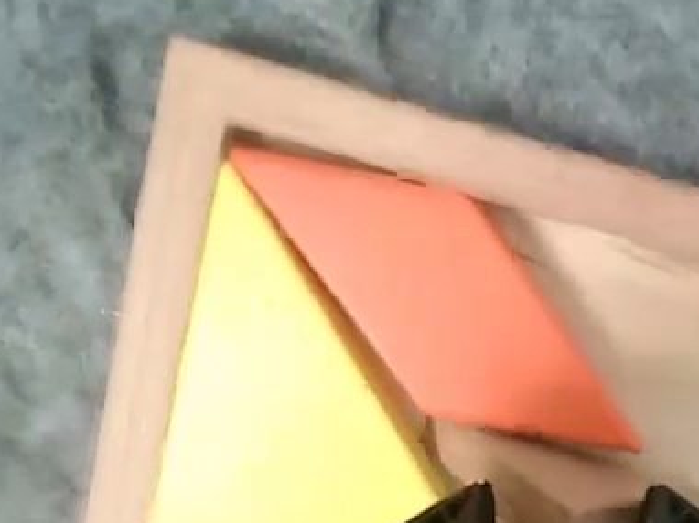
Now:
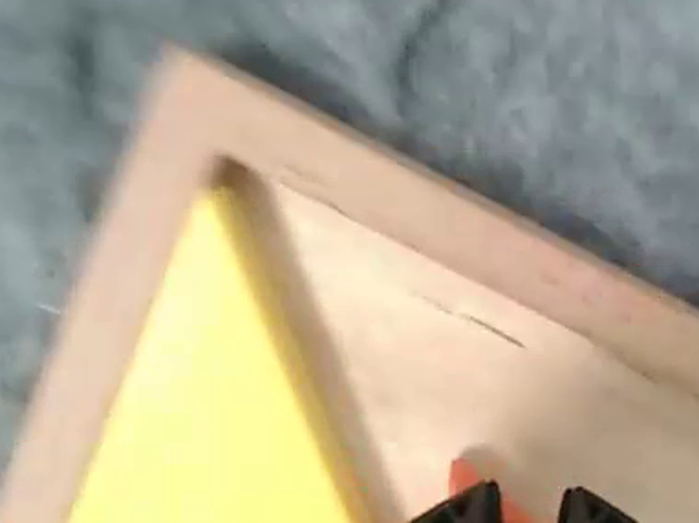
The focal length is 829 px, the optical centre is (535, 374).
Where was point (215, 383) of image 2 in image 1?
[263, 350]
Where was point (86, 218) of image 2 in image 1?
[131, 222]
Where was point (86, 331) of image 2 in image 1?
[144, 322]
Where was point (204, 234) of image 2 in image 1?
[231, 213]
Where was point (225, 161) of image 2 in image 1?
[239, 143]
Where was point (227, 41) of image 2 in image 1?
[224, 37]
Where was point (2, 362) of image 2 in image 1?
[77, 371]
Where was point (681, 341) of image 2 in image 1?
[685, 230]
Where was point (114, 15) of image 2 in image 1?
[124, 36]
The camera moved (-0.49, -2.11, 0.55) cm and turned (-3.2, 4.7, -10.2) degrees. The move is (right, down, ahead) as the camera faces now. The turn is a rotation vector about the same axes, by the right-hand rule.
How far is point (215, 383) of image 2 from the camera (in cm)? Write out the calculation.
Match in image 1: (263, 350)
Lens distortion: small
Without the rotation = (263, 350) rotated by (3.2, -4.7, 10.2) degrees = (197, 247)
Disparity in y = 247 − 383 = -136 px
Pixels from centre = 247 − 374 = -127 px
Depth = (focal length × move down − pixels from centre × move ahead) / disparity = (829 × (-2.11) − (-127) × 0.55) / (-136) = (-1749.19 − (-69.85)) / (-136) = -1679.34 / (-136) = 12.3 cm
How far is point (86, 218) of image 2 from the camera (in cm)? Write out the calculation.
Match in image 1: (131, 222)
Lens distortion: small
Without the rotation = (131, 222) rotated by (3.2, -4.7, 10.2) degrees = (77, 86)
Disparity in y = 86 − 218 = -132 px
Pixels from centre = 86 − 374 = -288 px
Depth = (focal length × move down − pixels from centre × move ahead) / disparity = (829 × (-2.11) − (-288) × 0.55) / (-132) = (-1749.19 − (-158.4)) / (-132) = -1590.79 / (-132) = 12.1 cm
